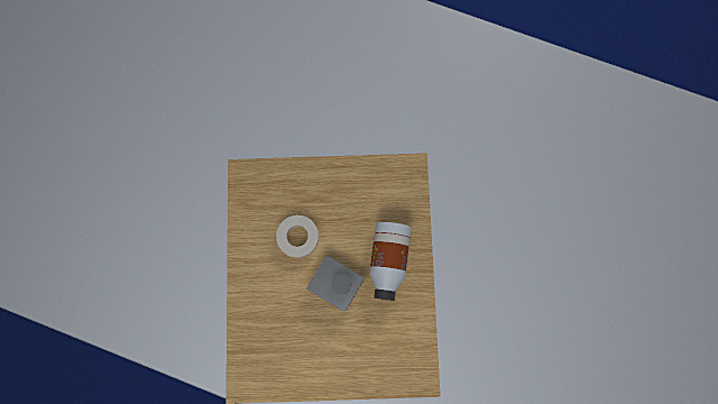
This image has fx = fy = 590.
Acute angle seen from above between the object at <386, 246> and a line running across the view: 82°
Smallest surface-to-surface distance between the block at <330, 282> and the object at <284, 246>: 2.2cm
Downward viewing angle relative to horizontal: 80°
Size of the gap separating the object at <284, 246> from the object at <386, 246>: 8.2cm
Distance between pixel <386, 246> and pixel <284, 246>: 15.2cm
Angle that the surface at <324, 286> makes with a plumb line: 90°
